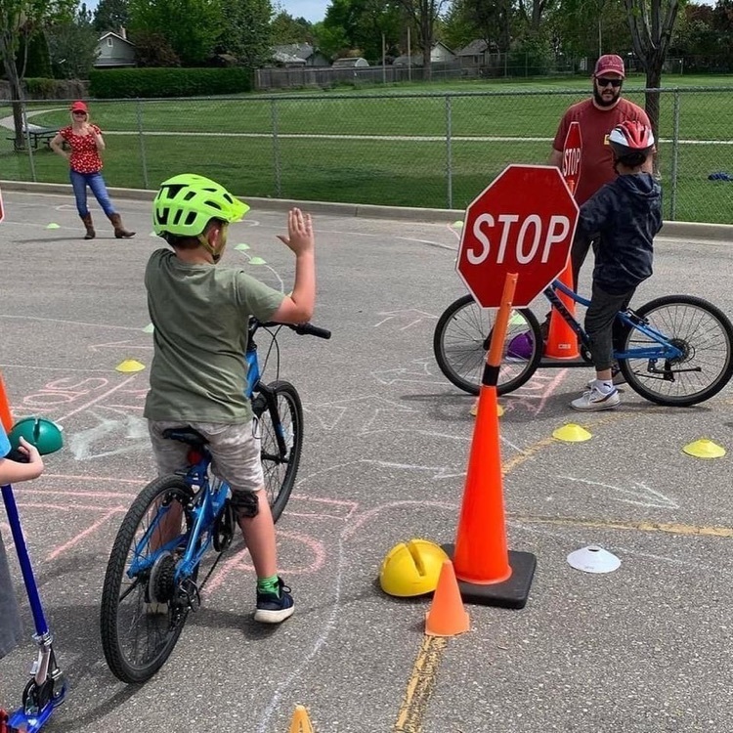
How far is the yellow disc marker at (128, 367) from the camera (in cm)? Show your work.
Edge pixels: (115, 367), (145, 367)
True size across the view ≈ 23.0 cm
Size in the image = 145 - 115 = 30 px
Focal length ≈ 870 px
Distance from the camera = focal length · true size / size in the image = 870 · 23.0 / 30 = 667.0 cm
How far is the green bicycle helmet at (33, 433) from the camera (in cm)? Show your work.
Edge pixels: (8, 436), (63, 436)
True size across the view ≈ 31.4 cm
Size in the image = 63 - 8 = 55 px
Distance from the camera = focal length · true size / size in the image = 870 · 31.4 / 55 = 496.7 cm
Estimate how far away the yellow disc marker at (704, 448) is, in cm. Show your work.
Edge pixels: (682, 448), (725, 451)
True size across the view ≈ 23.9 cm
Size in the image = √((725 - 682)² + (451 - 448)²) = 43 px
Distance from the camera = focal length · true size / size in the image = 870 · 23.9 / 43 = 483.6 cm
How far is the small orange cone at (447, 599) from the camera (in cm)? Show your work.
Edge pixels: (444, 562), (466, 632)
True size across the view ≈ 27.4 cm
Size in the image = √((466 - 444)² + (632 - 562)²) = 73 px
Distance from the camera = focal length · true size / size in the image = 870 · 27.4 / 73 = 326.5 cm
